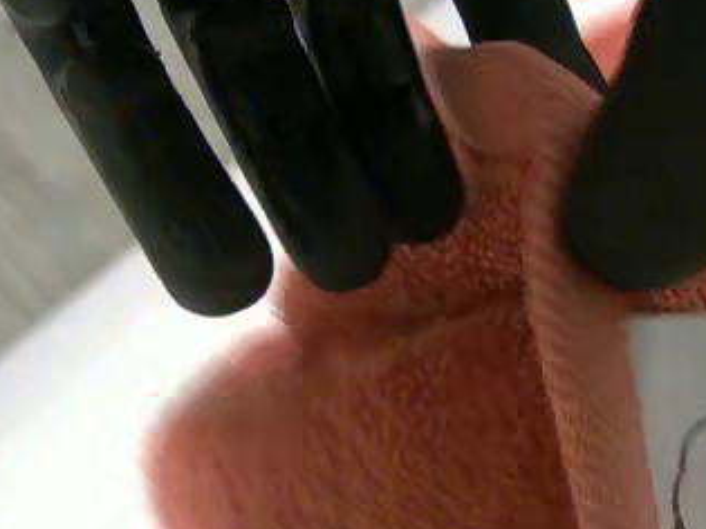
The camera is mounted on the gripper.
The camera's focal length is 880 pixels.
> What depth does the camera see point (101, 503) at?
(A) 29.6 centimeters
(B) 21.0 centimeters
(C) 15.0 centimeters
A
> Estimate depth: point (178, 330).
(A) 77.7 centimeters
(B) 40.1 centimeters
B
> Is it the case that point (79, 427) lies farther from the camera than point (57, 124)?
(A) No
(B) Yes
A
> Tell me which of point (72, 384) and point (54, 279) is more distant from the lens.
(A) point (54, 279)
(B) point (72, 384)
A
> depth of point (113, 505)
(A) 19.7 centimeters
(B) 42.4 centimeters
(C) 28.9 centimeters
C
> distance point (72, 384) and point (113, 505)
(A) 7.7 centimeters
(B) 4.1 centimeters
(C) 14.7 centimeters
C
> How long would a straight line from point (178, 330) to point (57, 124) be?
(A) 52.9 centimeters
(B) 111.5 centimeters
(C) 25.1 centimeters
C
